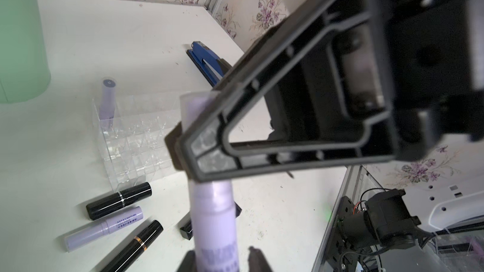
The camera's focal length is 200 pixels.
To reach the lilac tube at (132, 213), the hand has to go left.
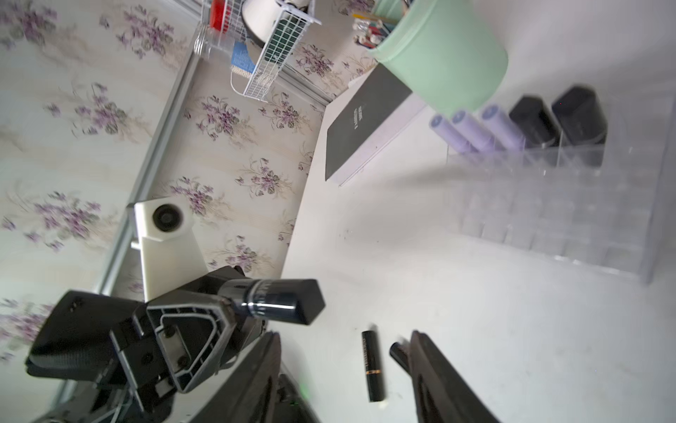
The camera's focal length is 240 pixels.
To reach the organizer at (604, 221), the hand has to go right.
